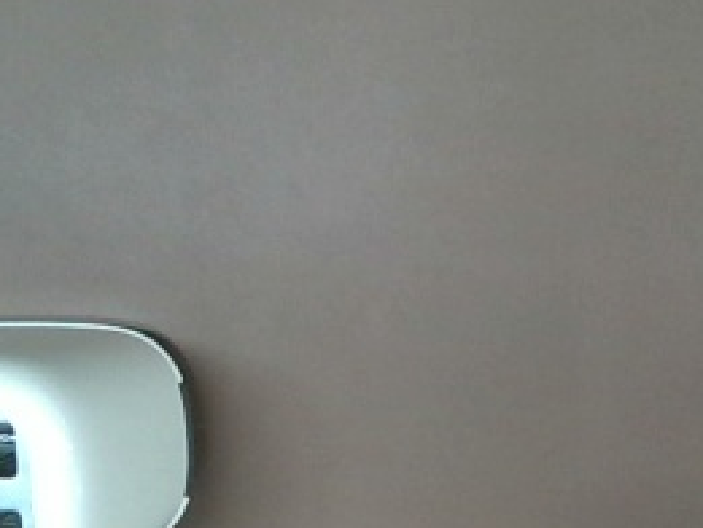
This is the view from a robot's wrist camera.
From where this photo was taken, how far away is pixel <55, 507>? approx. 49.6cm
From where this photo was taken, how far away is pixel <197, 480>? approx. 64.3cm
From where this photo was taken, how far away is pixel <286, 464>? approx. 63.3cm
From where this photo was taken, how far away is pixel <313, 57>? approx. 62.4cm
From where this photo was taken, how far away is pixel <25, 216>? approx. 65.6cm
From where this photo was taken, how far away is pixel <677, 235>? approx. 59.2cm
